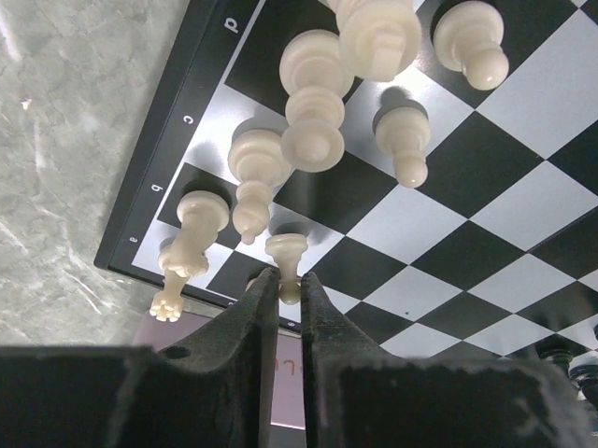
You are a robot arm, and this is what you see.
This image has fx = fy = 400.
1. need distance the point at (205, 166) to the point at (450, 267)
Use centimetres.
10.4
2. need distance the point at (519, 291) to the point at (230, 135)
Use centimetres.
13.9
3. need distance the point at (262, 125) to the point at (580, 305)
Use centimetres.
16.4
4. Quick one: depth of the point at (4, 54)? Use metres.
0.125
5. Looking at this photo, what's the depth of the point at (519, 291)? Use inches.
6.8
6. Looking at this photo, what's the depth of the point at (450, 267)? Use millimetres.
163
